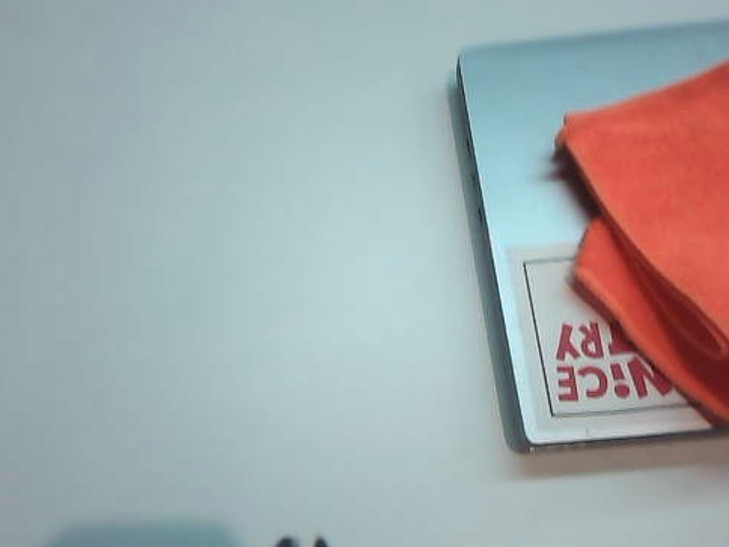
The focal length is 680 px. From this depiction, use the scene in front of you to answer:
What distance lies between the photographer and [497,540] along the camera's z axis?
299mm

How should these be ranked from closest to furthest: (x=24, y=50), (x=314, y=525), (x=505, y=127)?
(x=314, y=525) < (x=505, y=127) < (x=24, y=50)

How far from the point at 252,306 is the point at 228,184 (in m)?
0.08

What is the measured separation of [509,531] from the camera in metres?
0.30

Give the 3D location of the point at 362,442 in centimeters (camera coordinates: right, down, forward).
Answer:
(-0.1, 8.0, 32.3)

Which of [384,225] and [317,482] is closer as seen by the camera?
[317,482]

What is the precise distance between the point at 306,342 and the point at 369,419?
5.2 centimetres

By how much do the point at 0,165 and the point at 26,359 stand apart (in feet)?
0.43

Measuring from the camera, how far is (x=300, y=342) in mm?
349

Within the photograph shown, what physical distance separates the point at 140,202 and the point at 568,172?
23.9 cm

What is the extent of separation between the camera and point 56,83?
44.2cm

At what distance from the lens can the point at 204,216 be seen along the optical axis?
38.9 centimetres

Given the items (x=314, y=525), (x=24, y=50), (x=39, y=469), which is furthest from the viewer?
(x=24, y=50)

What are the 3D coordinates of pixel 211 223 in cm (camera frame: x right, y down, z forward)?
(-8.6, -2.8, 38.6)

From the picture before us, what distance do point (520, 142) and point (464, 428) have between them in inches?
6.19

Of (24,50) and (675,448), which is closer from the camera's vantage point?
(675,448)

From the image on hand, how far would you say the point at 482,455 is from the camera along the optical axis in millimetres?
316

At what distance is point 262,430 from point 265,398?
16 millimetres

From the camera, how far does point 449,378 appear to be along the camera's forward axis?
0.34 meters

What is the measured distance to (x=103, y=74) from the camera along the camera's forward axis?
17.44 inches

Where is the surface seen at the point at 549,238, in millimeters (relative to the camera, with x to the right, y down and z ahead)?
(93, -17, 344)

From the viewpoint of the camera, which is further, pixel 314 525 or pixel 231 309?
pixel 231 309

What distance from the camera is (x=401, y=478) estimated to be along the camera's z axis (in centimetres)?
31.4
